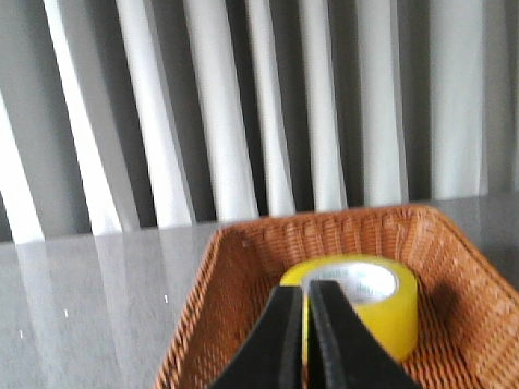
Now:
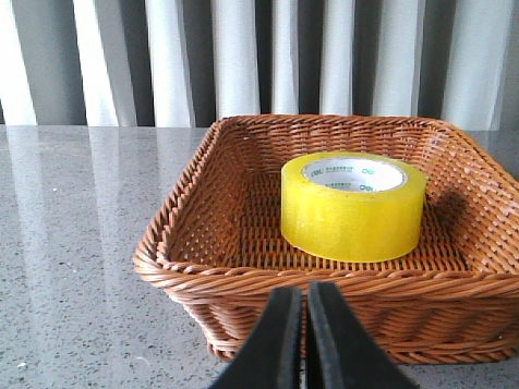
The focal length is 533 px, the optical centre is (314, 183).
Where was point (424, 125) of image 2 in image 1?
[412, 214]
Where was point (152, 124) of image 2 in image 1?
[154, 224]
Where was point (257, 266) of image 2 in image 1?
hidden
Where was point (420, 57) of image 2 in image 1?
[403, 135]
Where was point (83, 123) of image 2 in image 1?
[88, 231]
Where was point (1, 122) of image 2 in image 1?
[10, 239]
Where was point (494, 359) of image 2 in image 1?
out of view
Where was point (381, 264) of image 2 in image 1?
hidden
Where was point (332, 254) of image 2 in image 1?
hidden
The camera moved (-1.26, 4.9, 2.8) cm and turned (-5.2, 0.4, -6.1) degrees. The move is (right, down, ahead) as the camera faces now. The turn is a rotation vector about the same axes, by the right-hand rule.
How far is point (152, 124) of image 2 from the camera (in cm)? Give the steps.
Same point in image 1: (154, 224)
Lens distortion: small
Without the rotation = (154, 224) rotated by (5.2, -0.4, 6.1) degrees = (149, 158)
Shift in y = 158 - 124 = 34 px
Pixels from centre = 158 - 183 = -25 px
Depth = (focal length * move down - pixels from centre * move ahead) / shift = (533 * 4.9 - (-25) * 2.8) / 34 = (2611.7 - (-70)) / 34 = 2681.7 / 34 = 78.9 cm
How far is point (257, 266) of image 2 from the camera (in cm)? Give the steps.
Same point in image 1: hidden, so can't triangulate
Depth ~ 37.5 cm
